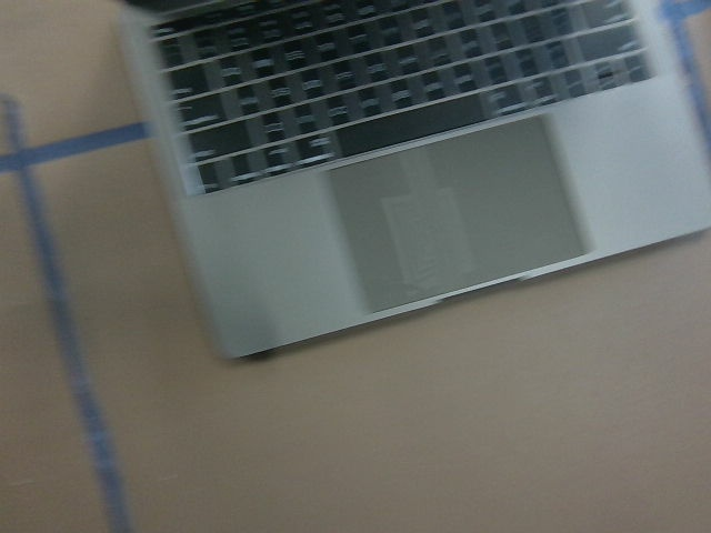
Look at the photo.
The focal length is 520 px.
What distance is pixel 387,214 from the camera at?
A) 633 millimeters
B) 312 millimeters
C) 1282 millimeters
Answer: B
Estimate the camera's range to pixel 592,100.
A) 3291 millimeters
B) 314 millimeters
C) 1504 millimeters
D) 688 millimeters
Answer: B
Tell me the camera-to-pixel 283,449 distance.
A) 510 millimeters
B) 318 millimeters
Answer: B
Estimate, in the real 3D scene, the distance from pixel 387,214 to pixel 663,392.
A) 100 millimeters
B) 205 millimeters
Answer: B
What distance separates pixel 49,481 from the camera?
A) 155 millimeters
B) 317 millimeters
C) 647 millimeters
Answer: B
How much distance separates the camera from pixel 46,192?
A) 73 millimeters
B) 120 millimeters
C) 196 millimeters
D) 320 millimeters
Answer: D
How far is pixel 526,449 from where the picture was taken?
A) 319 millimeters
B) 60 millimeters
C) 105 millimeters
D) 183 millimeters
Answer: A
